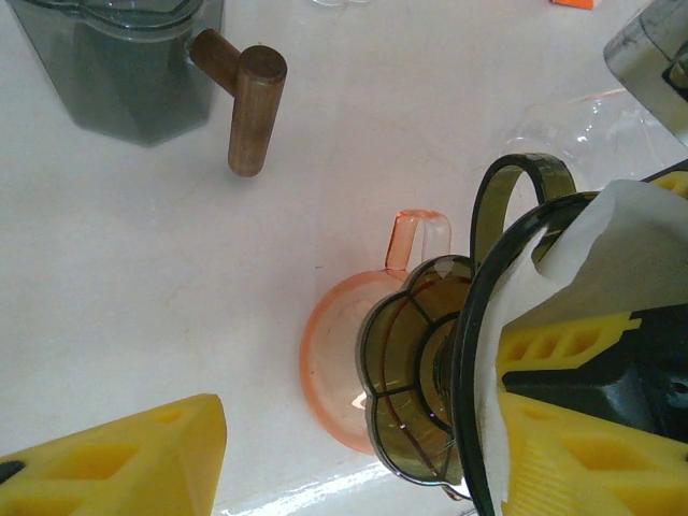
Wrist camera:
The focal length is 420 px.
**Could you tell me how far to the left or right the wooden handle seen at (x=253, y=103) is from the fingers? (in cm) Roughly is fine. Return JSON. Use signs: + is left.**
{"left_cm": 4}

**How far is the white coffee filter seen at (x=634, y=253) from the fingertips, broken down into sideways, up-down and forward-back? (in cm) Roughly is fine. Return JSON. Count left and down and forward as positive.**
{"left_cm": -7, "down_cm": -3, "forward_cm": 3}

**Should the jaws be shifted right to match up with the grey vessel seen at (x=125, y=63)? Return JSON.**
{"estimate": false}

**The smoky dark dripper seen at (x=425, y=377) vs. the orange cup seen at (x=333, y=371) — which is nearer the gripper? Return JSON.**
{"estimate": "smoky dark dripper"}

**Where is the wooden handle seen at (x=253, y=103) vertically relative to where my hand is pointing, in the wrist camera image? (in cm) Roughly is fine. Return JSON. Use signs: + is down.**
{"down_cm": -5}

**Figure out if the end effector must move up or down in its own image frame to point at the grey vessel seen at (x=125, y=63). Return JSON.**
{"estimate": "up"}

